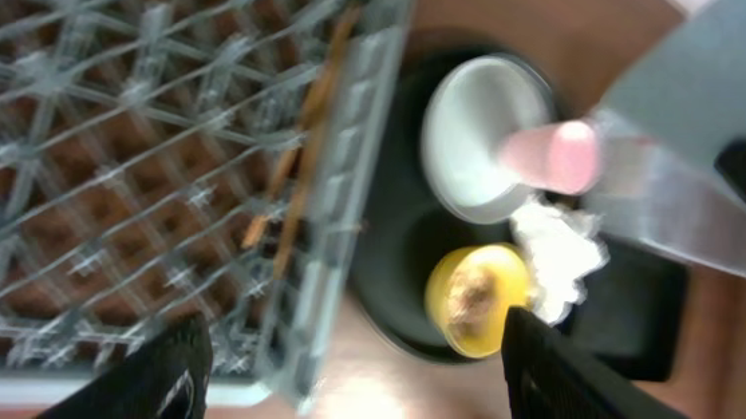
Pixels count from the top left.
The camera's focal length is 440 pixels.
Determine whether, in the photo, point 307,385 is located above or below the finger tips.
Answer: Below.
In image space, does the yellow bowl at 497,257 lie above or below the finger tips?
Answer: Above.
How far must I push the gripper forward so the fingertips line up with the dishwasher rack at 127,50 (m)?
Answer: 0.263 meters.
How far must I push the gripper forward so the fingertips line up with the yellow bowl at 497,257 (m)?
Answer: 0.327 meters.
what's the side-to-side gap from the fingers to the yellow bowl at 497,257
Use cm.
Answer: Right 15.3 centimeters.
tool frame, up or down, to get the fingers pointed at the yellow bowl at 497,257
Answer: Down.
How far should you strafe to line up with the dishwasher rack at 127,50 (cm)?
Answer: Left 17.4 centimeters.
